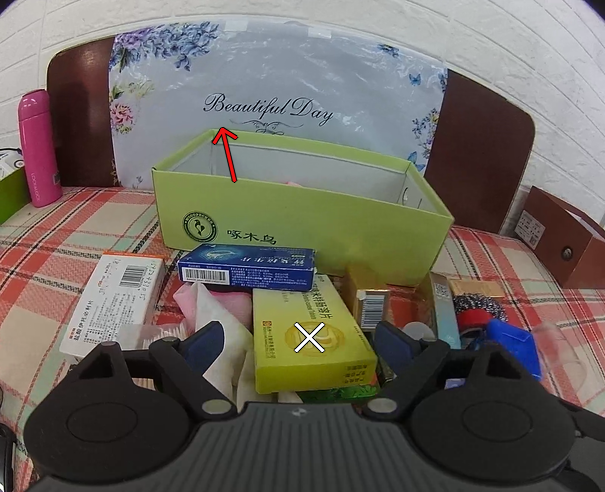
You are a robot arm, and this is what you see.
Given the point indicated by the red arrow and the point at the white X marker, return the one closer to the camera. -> the point at the white X marker
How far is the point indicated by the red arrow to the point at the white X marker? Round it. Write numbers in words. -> thirty-one centimetres
